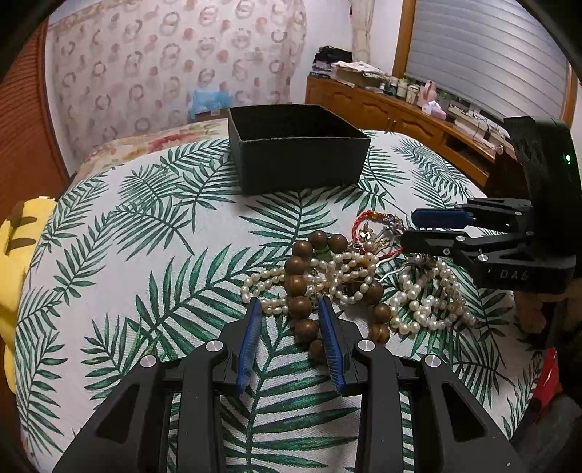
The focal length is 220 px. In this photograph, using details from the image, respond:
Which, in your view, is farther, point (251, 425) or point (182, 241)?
point (182, 241)

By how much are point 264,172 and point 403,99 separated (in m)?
1.838

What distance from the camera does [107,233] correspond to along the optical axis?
160 millimetres

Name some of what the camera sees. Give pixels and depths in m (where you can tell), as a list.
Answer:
- yellow plush toy (18, 262)
- leaf-print tablecloth (153, 255): 0.151 m
- brown wooden bead bracelet (300, 306)
- wooden cabinet (400, 116): 1.159 m

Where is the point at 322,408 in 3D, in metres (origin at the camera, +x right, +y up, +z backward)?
(0.017, -0.085, -0.096)

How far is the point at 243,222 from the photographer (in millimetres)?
182

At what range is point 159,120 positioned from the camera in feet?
4.849

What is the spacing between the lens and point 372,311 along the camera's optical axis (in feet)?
0.421

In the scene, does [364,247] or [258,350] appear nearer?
[258,350]

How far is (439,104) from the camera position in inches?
43.04

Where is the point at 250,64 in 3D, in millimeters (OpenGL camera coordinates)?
(-358, 1635, -1479)

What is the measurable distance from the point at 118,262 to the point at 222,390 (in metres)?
0.145

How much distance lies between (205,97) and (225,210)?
6.471 feet

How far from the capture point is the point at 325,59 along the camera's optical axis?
5.060 ft

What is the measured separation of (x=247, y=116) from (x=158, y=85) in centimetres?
186.9

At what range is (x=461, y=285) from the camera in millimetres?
155

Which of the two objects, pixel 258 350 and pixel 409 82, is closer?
pixel 258 350

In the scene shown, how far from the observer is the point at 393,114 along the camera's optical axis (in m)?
1.199
